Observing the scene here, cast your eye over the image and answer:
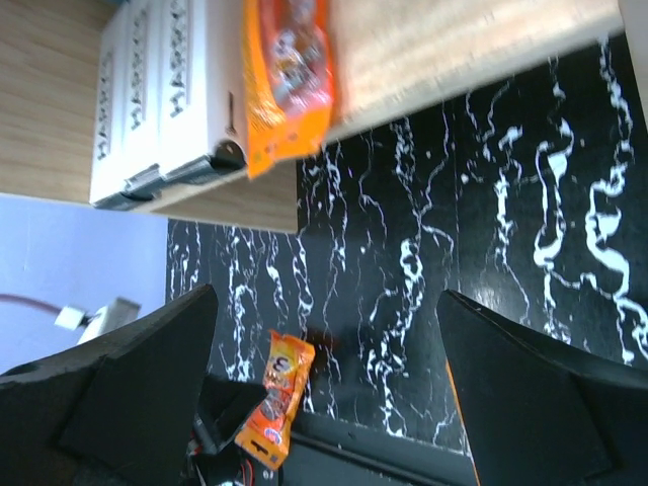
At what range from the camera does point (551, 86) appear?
332 mm

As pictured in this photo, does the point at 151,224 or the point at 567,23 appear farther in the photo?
the point at 151,224

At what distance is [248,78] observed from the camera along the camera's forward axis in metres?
0.23

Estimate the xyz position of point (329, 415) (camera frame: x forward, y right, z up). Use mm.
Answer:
(469, 2, -200)

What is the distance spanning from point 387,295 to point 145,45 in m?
0.32

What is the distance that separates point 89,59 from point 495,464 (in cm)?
42.5

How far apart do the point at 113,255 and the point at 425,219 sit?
1.995 ft

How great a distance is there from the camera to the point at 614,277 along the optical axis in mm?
294

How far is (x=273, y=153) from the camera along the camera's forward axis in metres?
0.22

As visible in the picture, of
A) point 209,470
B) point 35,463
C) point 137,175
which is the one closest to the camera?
point 35,463

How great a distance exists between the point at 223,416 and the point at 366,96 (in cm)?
30.6

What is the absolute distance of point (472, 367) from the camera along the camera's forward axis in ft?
0.37

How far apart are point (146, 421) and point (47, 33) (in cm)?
37.7

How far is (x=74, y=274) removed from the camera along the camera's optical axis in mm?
692

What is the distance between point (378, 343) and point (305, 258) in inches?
5.87

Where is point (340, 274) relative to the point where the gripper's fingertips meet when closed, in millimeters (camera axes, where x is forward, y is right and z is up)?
(324, 17, -13)

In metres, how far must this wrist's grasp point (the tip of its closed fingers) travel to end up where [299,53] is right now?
0.13

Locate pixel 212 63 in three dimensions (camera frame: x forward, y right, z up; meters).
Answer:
(0.231, -0.068, 0.108)

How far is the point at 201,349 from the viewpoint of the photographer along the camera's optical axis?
5.28 inches

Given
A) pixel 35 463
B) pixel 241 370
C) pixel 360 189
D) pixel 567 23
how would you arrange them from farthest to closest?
pixel 241 370
pixel 360 189
pixel 567 23
pixel 35 463

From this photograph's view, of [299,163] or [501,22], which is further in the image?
[299,163]

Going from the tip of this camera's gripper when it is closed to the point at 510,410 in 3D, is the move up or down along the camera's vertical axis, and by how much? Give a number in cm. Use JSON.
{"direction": "down", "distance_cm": 1.8}

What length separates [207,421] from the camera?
34.2 centimetres

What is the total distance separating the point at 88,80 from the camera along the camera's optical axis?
1.147ft

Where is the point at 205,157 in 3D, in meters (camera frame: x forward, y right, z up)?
(0.231, -0.072, 0.053)

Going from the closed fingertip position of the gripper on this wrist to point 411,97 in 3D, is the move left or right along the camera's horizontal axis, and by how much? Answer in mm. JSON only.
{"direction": "right", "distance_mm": 40}

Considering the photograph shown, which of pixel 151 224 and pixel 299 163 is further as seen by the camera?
pixel 151 224
